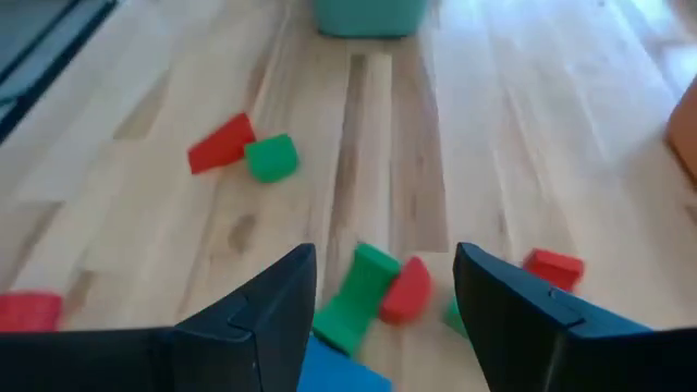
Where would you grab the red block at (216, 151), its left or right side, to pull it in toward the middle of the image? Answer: right
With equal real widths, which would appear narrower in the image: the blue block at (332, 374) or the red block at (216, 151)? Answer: the red block
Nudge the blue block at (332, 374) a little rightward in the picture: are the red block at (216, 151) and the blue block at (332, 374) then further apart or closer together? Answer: further apart
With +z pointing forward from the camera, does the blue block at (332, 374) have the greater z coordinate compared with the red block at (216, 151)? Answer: no
